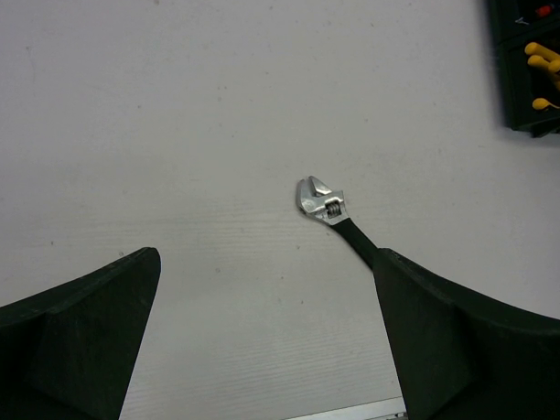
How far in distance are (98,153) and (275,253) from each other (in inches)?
7.98

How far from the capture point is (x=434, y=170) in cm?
43.5

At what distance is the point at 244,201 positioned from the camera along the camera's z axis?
1.222ft

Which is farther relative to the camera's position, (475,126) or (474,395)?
(475,126)

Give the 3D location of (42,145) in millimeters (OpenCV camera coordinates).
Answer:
(-229, -63, 341)

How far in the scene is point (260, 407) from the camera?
33.0 cm

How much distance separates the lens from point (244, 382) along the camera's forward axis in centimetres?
33.2

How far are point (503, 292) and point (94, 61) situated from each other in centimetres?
52.5

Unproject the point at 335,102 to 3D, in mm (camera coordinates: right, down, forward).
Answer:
(65, -127, 425)

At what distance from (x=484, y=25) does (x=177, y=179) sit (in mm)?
485

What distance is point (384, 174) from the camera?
16.44 inches

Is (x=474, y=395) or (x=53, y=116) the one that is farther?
(x=53, y=116)

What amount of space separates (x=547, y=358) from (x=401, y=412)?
1.203 feet

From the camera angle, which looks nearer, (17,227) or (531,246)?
(17,227)

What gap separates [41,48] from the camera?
36.3 cm

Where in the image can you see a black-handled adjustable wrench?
(325, 206)

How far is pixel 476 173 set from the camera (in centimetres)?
44.8

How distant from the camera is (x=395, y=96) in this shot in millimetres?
447
